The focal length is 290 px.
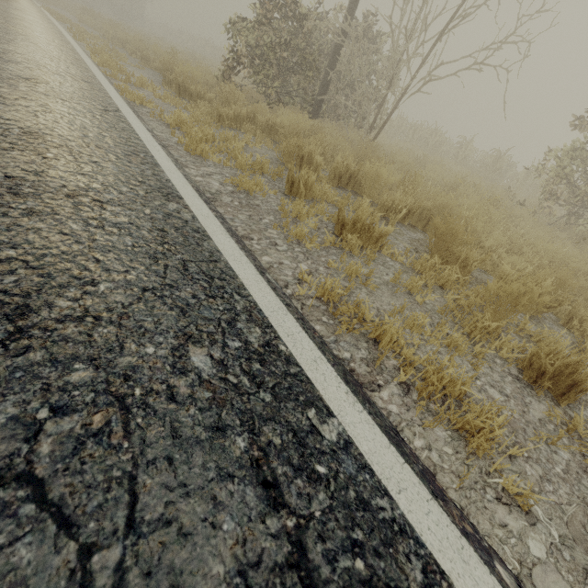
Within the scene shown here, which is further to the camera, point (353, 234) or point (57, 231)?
point (353, 234)

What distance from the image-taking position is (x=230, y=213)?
105 inches

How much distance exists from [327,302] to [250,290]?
627 mm

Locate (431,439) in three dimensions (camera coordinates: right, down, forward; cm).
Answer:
(66, 70, 141)

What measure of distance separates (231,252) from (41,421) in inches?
51.9

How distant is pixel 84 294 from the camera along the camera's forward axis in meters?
1.21

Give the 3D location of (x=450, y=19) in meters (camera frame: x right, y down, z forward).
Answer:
(3.58, -6.26, 6.71)

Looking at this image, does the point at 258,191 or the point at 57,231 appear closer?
the point at 57,231

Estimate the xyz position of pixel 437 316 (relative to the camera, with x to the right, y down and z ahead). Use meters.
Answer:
(1.20, 0.19, 2.46)

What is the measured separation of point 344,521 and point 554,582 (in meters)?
0.89

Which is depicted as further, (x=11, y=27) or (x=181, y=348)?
(x=11, y=27)

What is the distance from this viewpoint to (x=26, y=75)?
3.50m

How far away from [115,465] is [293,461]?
0.52 metres

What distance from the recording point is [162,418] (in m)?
0.93

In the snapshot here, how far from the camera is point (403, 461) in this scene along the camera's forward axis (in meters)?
1.14

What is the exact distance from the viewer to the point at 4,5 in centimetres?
877

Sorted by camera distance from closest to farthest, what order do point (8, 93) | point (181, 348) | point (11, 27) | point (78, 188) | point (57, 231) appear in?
point (181, 348)
point (57, 231)
point (78, 188)
point (8, 93)
point (11, 27)

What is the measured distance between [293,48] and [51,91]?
857 centimetres

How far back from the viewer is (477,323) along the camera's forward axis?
2.28m

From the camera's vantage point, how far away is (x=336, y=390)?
4.27 ft

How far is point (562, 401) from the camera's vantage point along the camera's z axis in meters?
2.01

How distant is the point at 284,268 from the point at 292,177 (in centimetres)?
192

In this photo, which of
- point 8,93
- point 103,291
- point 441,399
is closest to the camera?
point 103,291
